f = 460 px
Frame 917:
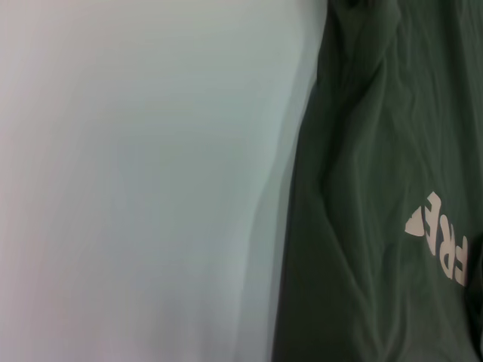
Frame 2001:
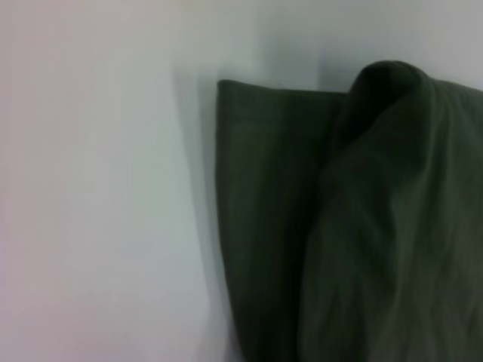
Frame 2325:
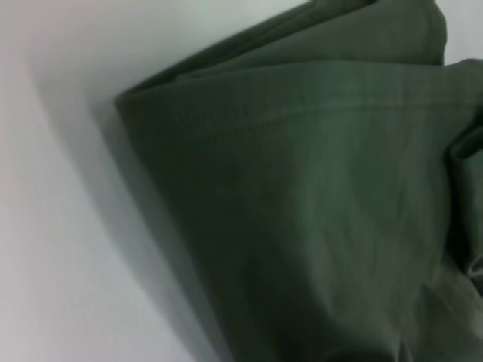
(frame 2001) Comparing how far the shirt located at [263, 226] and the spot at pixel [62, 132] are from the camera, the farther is the shirt located at [263, 226].
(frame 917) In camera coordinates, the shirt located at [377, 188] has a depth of 28.7 cm.
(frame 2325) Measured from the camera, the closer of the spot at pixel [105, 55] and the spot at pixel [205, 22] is the spot at pixel [105, 55].
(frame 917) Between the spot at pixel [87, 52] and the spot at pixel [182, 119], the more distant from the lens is the spot at pixel [182, 119].
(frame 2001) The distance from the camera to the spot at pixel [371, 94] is 19.7 cm.
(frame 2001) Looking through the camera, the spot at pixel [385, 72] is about 19.1 cm away.
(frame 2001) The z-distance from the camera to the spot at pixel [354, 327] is 17.6 cm.
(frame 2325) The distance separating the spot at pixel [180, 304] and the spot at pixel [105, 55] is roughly 9.2 cm.
